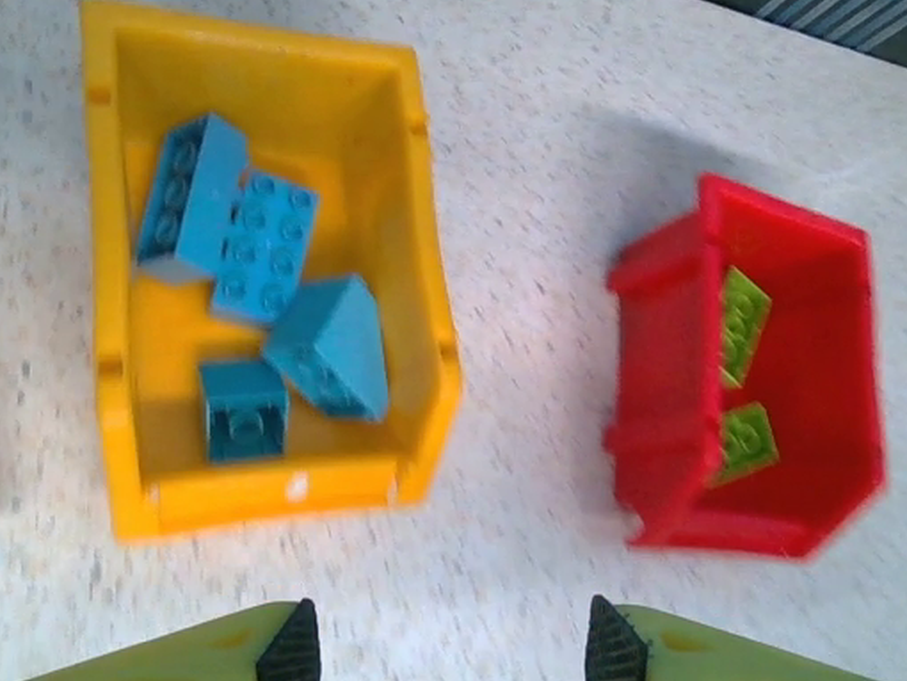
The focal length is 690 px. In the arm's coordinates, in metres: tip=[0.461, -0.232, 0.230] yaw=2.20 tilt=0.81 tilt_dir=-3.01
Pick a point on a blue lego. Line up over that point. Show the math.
Blue lego: at (324, 345)
Going straight down, the gripper lands at: (220, 568)
Gap right in the picture ≈ 0.026 m
Gap up in the picture ≈ 0.085 m
Picture right, in the arm's axes = (cos(yaw), sin(yaw)) = (cos(2.20), sin(2.20)) = (-0.589, 0.808)
Picture up, in the arm's axes = (-sin(yaw), cos(yaw)) = (-0.808, -0.589)
Move = gap right × picture right + gap up × picture up = 0.026 × (-0.589, 0.808) + 0.085 × (-0.808, -0.589) = (-0.084, -0.029) m
New position = tip + move = (0.461, -0.232) + (-0.084, -0.029) = (0.377, -0.261) m
Length of the move = √((-0.084)² + (-0.029)²) = 0.089 m
Lined up already (within 0.02 m)? 0.089 ≥ 0.02, so no
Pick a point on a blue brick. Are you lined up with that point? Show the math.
Blue brick: at (244, 393)
Going straight down, the gripper lands at: (220, 568)
Gap right in the picture ≈ 0.000 m
Gap up in the picture ≈ 0.067 m
Picture right, in the arm's axes = (cos(yaw), sin(yaw)) = (cos(2.20), sin(2.20)) = (-0.589, 0.808)
Picture up, in the arm's axes = (-sin(yaw), cos(yaw)) = (-0.808, -0.589)
Move = gap right × picture right + gap up × picture up = 0.000 × (-0.589, 0.808) + 0.067 × (-0.808, -0.589) = (-0.054, -0.039) m
New position = tip + move = (0.461, -0.232) + (-0.054, -0.039) = (0.407, -0.271) m
Length of the move = √((-0.054)² + (-0.039)²) = 0.067 m
Lined up (within 0.02 m)? 0.067 ≥ 0.02, so no
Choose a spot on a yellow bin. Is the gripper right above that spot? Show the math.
Yellow bin: at (328, 111)
Going straight down, the gripper lands at: (220, 568)
Gap right in the picture ≈ 0.024 m
Gap up in the picture ≈ 0.187 m
Picture right, in the arm's axes = (cos(yaw), sin(yaw)) = (cos(2.20), sin(2.20)) = (-0.589, 0.808)
Picture up, in the arm's axes = (-sin(yaw), cos(yaw)) = (-0.808, -0.589)
Move = gap right × picture right + gap up × picture up = 0.024 × (-0.589, 0.808) + 0.187 × (-0.808, -0.589) = (-0.165, -0.091) m
New position = tip + move = (0.461, -0.232) + (-0.165, -0.091) = (0.296, -0.323) m
Length of the move = √((-0.165)² + (-0.091)²) = 0.188 m
Lined up (within 0.02 m)? 0.188 ≥ 0.02, so no
